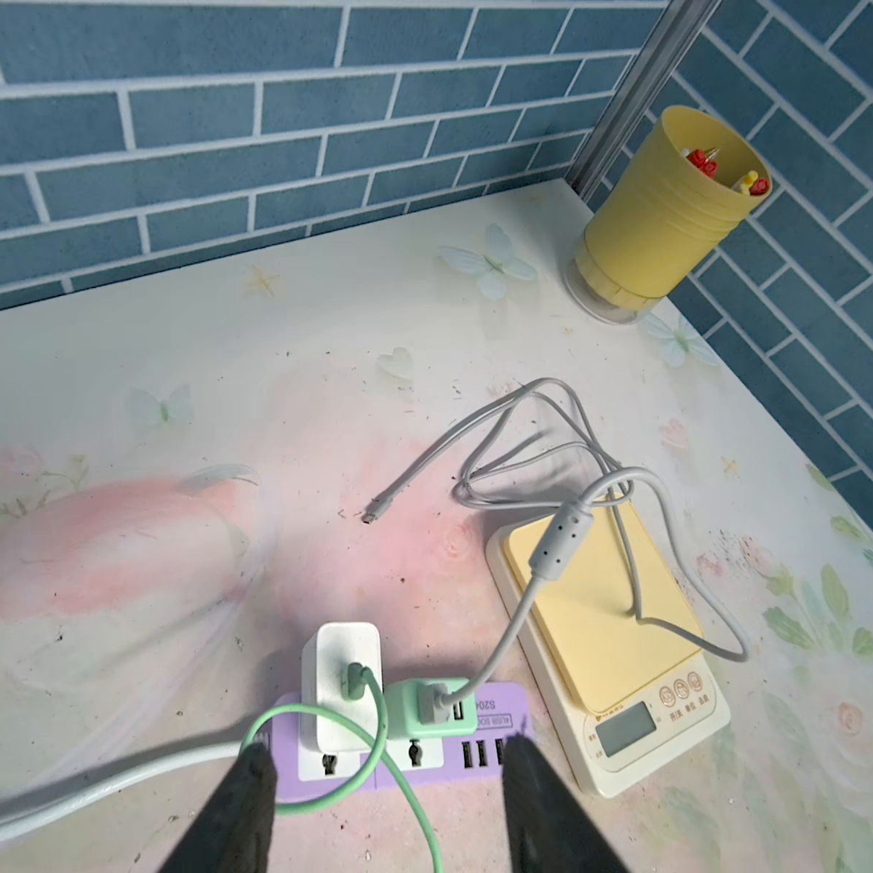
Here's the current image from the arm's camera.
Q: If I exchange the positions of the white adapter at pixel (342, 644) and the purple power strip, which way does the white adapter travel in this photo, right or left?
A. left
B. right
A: B
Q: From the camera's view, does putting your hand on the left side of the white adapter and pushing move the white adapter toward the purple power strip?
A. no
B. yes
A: B
